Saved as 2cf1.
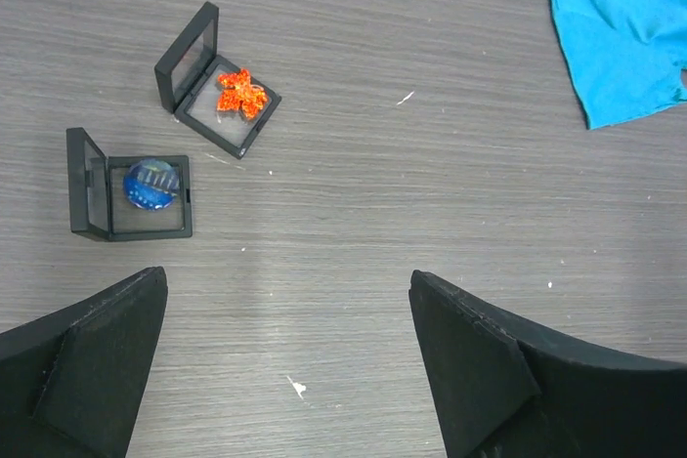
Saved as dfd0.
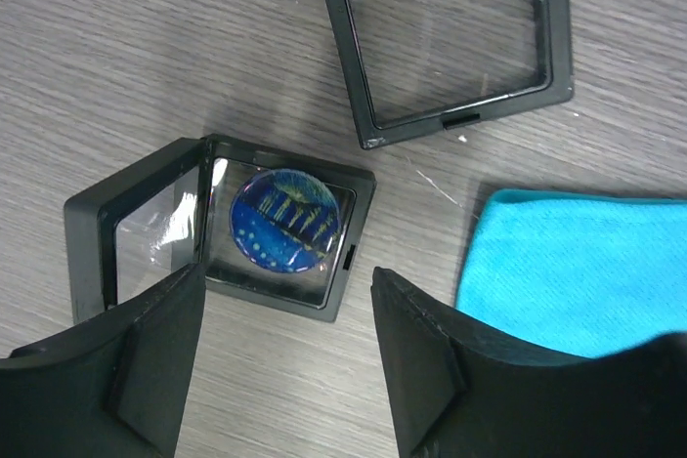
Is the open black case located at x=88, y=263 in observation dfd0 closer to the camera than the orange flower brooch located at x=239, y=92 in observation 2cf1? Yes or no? Yes
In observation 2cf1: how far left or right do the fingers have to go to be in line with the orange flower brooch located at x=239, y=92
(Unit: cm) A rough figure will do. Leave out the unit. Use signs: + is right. -4
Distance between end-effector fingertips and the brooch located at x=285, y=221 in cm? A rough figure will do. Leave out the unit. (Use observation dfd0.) 2
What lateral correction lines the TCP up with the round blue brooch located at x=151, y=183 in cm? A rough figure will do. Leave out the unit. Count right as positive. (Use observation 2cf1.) -11
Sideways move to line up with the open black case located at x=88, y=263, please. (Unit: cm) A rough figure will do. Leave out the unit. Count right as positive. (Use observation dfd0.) -5
